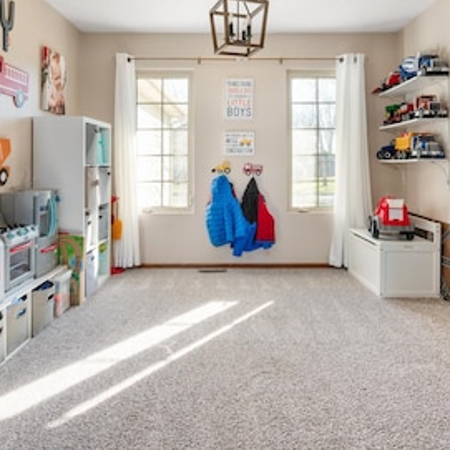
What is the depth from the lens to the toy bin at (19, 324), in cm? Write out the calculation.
Edges: (28, 293), (7, 355)
True size across the line of sight ≈ 41.5 cm
Size in the image = √((28 − 7)² + (355 − 293)²) = 65 px
Focal length ≈ 430 px
Depth = focal length × true size / size in the image = 430 × 41.5 / 65 = 274.5 cm
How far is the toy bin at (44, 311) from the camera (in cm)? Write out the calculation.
Edges: (43, 282), (43, 330)
True size across the line of sight ≈ 34.0 cm
Size in the image = 330 − 282 = 48 px
Depth = focal length × true size / size in the image = 430 × 34.0 / 48 = 304.6 cm
